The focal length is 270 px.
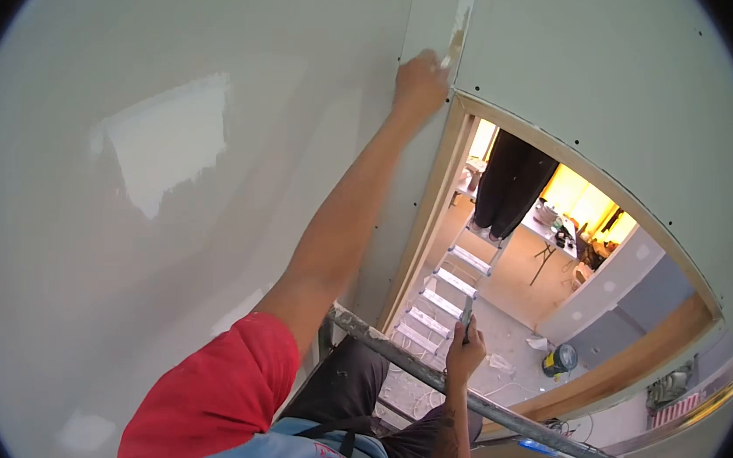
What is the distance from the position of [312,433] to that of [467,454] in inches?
11.53

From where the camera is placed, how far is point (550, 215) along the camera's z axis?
6.720 feet

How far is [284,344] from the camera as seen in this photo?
21.7cm

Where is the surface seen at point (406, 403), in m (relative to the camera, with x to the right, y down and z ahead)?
(0.288, 1.216, 1.585)

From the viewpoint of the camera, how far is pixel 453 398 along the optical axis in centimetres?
40.4

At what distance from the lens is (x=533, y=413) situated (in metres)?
0.619

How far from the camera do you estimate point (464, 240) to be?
7.518 feet

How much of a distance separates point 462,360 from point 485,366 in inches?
66.60

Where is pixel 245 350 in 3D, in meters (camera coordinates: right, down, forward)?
(-0.097, 0.096, 0.184)

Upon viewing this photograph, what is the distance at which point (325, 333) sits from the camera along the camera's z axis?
0.662 meters

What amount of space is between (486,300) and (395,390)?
1175mm

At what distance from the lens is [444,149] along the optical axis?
1.446ft

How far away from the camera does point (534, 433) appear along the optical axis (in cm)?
37.1

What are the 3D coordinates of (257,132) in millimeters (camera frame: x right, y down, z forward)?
(-122, -110, 271)

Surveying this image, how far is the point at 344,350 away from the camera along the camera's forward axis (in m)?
0.639

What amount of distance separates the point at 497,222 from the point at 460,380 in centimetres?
107.0

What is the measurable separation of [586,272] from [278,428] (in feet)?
8.575
